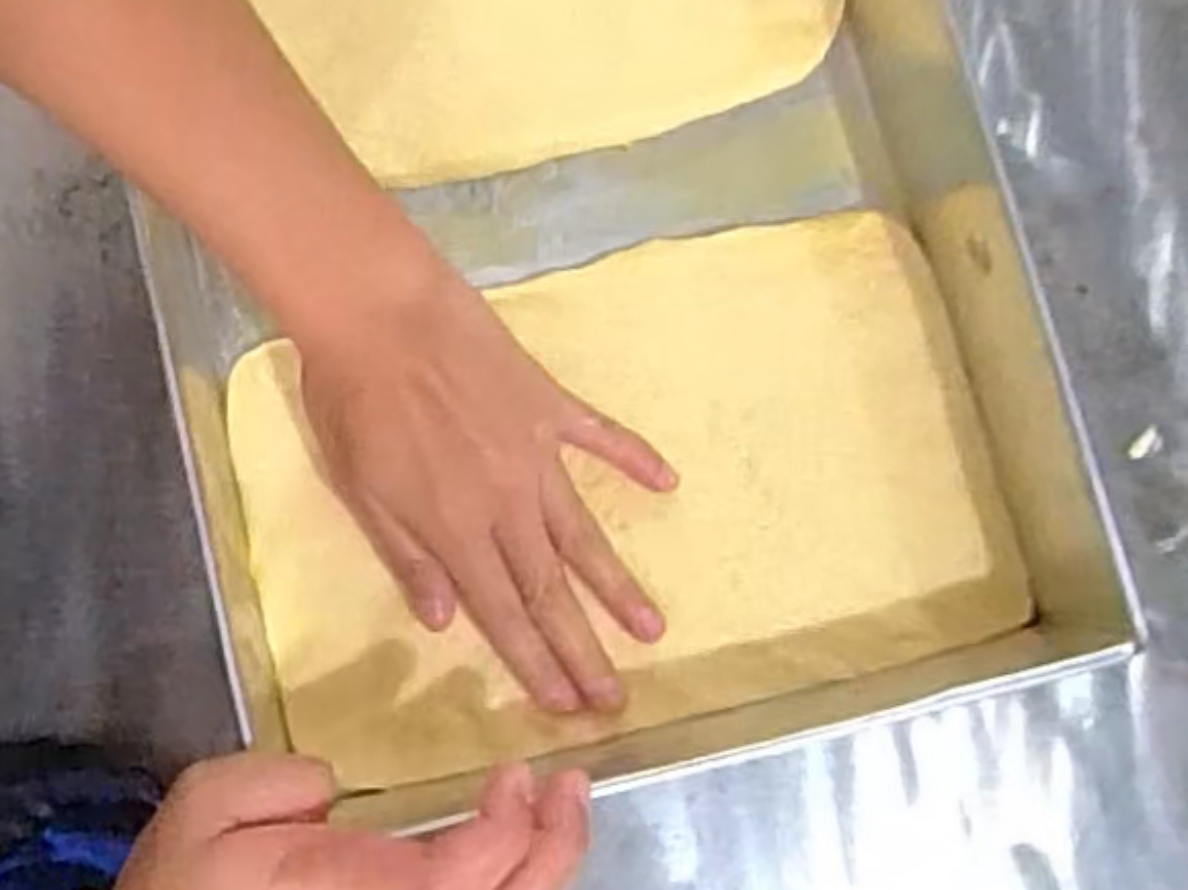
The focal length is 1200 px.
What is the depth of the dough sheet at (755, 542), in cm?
40.8
